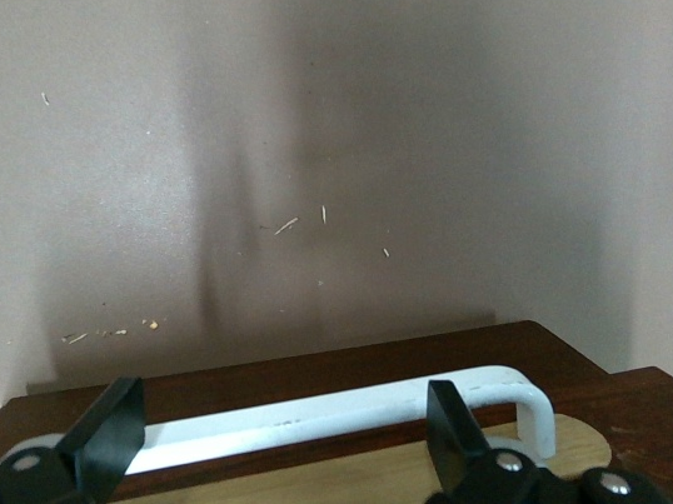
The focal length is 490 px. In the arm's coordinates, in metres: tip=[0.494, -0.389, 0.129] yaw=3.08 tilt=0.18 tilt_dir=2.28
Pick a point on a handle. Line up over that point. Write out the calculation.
Handle: pixel (337, 417)
Going straight down, the gripper lands at: (269, 263)
Offset right in the picture ≈ 0.018 m
Offset up in the picture ≈ -0.011 m
Picture right, in the arm's axes = (cos(yaw), sin(yaw)) = (cos(3.08), sin(3.08)) = (-0.998, 0.062)
Picture up, in the arm's axes = (-sin(yaw), cos(yaw)) = (-0.062, -0.998)
Move = offset right × picture right + offset up × picture up = 0.018 × (-0.998, 0.062) + (-0.011) × (-0.062, -0.998) = (-0.017, 0.012) m
Goal = tip + move = (0.494, -0.389) + (-0.017, 0.012) = (0.477, -0.377) m
Length of the move = √((-0.017)² + 0.012²) = 0.021 m
Already lined up (within 0.02 m)? 0.021 ≥ 0.02, so no
